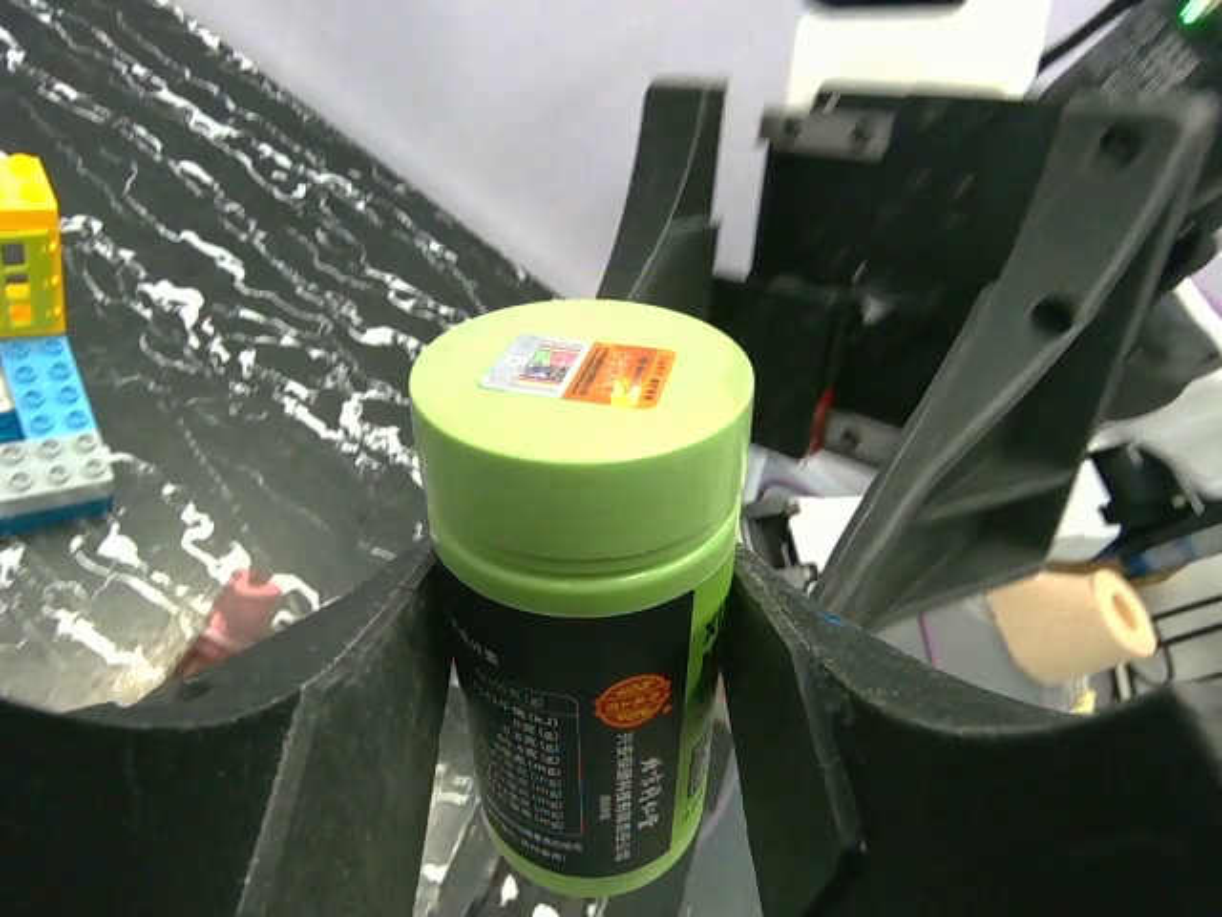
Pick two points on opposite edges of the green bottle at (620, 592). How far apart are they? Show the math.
Physical size: about 4.4 cm
Edge pixels: (445, 615), (729, 579)
Apparent size = sqrt((729 - 445)^2 + (615 - 579)^2) = 286 px
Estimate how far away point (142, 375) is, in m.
0.472
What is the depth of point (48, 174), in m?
0.509
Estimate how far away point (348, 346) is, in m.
0.567
